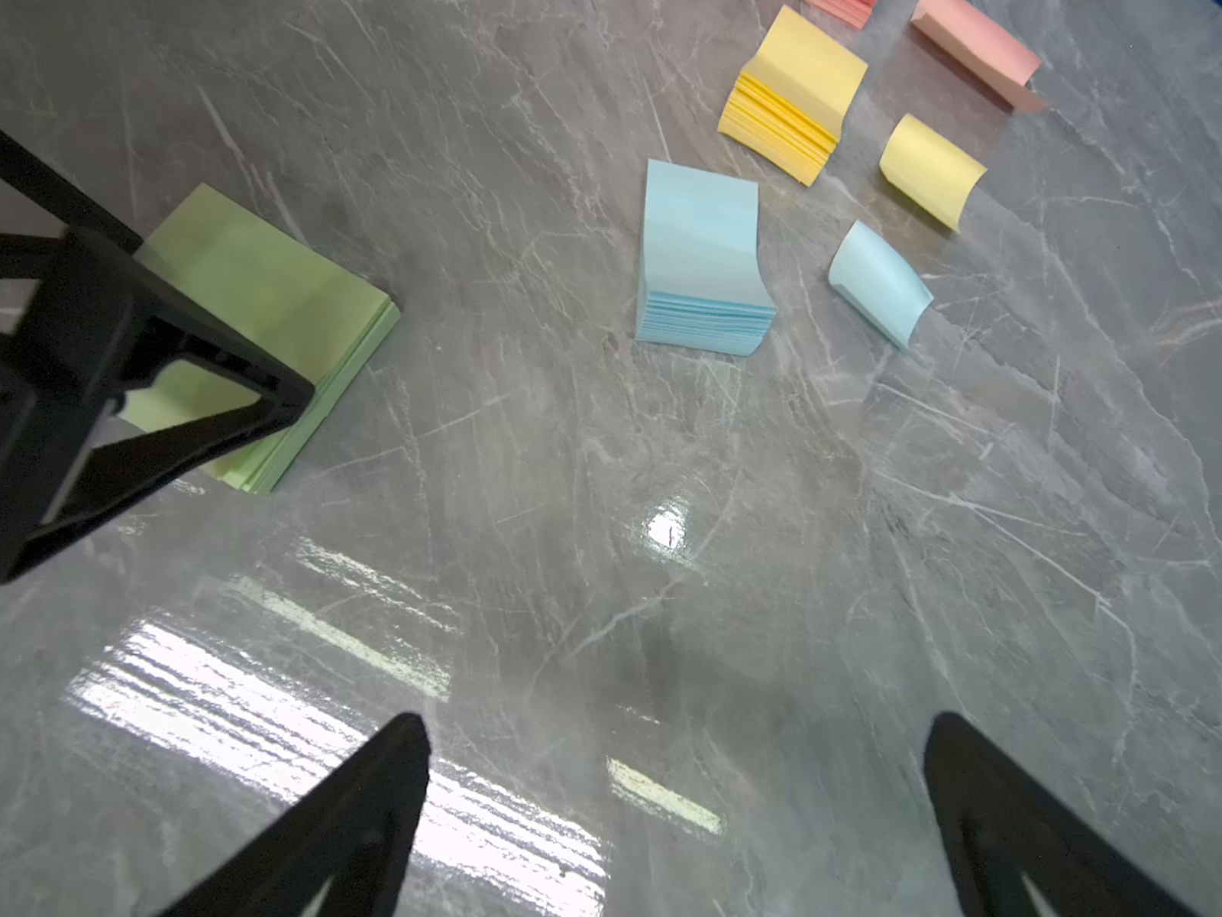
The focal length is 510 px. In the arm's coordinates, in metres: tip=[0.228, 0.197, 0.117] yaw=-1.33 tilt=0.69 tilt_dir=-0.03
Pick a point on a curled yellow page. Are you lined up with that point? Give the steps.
Curled yellow page: at (935, 173)
Spot straight below the gripper: (620, 646)
Error right in the picture ~ 0.158 m
Error up in the picture ~ 0.217 m
Picture right, in the arm's axes = (cos(yaw), sin(yaw)) = (cos(-1.33), sin(-1.33)) = (0.238, -0.971)
Picture up, in the arm's axes = (-sin(yaw), cos(yaw)) = (0.971, 0.238)
Move = error right * picture right + error up * picture up = 0.158 * (0.238, -0.971) + 0.217 * (0.971, 0.238) = (0.248, -0.102) m
New position = tip + move = (0.228, 0.197) + (0.248, -0.102) = (0.476, 0.095) m
Length of the move = sqrt(0.248**2 + (-0.102)**2) = 0.268 m
Lined up (within 0.02 m)? 0.268 >= 0.02, so no
